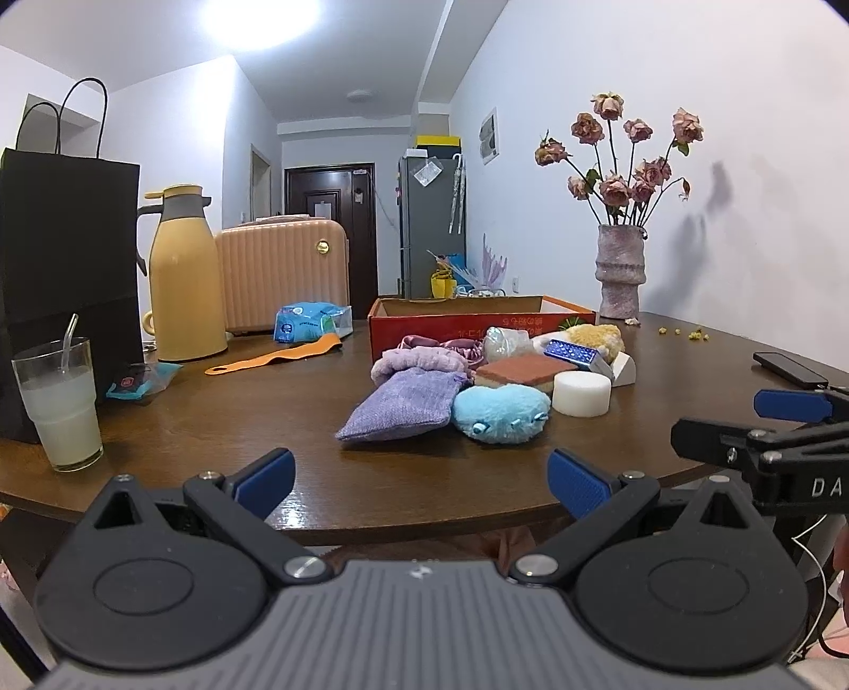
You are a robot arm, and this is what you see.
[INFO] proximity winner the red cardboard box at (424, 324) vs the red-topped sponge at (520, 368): red-topped sponge
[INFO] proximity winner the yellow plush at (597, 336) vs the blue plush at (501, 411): blue plush
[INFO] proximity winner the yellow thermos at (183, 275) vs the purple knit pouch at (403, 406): purple knit pouch
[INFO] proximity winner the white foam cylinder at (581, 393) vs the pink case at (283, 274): white foam cylinder
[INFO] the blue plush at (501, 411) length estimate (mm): 81
